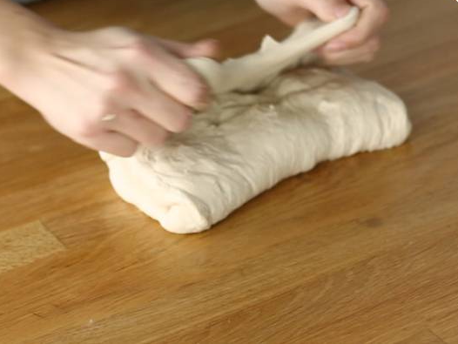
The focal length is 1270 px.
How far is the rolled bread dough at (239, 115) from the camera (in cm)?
120.0
